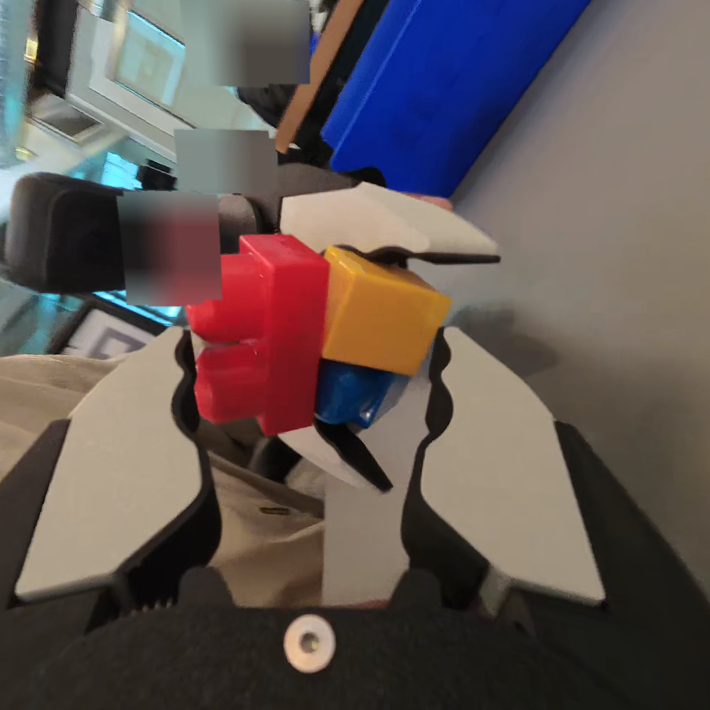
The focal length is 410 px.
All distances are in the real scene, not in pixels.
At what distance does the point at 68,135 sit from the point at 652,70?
5034 millimetres

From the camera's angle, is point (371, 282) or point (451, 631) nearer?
point (451, 631)

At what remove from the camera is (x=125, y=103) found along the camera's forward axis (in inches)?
176.54

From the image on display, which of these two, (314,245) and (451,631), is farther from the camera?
(314,245)

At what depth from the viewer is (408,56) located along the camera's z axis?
288 mm

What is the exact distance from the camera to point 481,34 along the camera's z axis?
0.956 ft

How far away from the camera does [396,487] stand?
0.812ft

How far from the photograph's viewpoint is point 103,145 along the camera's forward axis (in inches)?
159.88

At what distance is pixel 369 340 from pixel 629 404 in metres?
0.095

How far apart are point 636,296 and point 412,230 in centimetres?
9.7

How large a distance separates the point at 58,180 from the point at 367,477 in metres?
0.159

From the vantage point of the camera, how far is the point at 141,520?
64 mm

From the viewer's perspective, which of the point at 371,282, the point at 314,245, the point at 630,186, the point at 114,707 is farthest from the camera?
the point at 630,186

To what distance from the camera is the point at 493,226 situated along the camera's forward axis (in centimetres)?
28.0

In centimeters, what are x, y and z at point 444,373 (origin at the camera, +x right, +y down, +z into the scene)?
(2.1, 0.5, 10.4)

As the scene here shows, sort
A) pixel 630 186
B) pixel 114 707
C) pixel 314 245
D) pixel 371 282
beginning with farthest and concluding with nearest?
pixel 630 186
pixel 314 245
pixel 371 282
pixel 114 707

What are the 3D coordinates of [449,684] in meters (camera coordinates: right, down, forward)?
(0.010, 0.036, 0.047)

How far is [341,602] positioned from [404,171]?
0.308 meters

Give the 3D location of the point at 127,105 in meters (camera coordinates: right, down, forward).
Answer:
(-2.613, -2.851, 4.500)

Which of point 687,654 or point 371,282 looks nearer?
point 687,654

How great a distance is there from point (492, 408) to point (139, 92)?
5.878 m

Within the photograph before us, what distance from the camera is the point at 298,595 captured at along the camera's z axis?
33.5 cm

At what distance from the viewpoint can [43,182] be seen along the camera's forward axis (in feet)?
0.456
